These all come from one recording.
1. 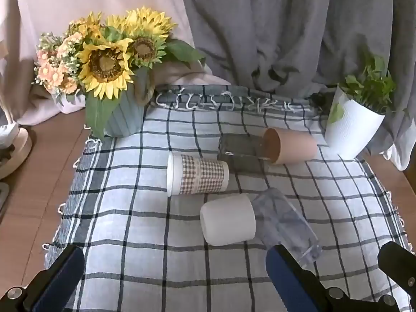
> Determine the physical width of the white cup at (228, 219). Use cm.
7.2
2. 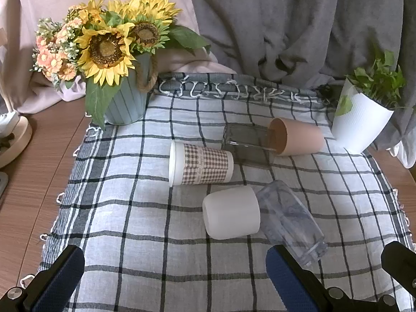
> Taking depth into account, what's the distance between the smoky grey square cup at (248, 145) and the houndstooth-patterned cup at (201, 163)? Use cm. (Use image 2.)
15.2
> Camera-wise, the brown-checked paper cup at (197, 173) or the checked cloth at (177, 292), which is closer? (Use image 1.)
checked cloth
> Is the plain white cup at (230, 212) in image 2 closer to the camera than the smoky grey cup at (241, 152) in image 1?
Yes.
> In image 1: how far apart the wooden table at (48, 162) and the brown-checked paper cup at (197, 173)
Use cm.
34.1
